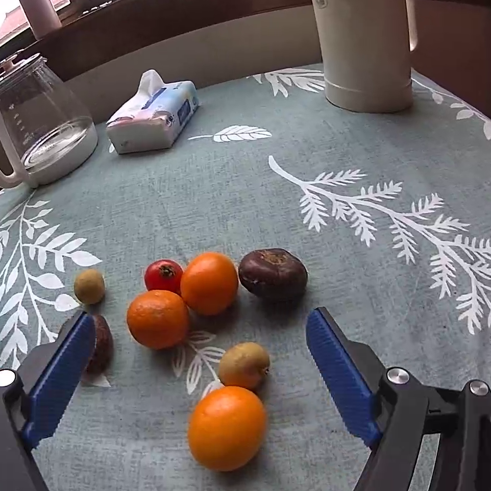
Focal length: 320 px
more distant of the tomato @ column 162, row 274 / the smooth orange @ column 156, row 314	the tomato
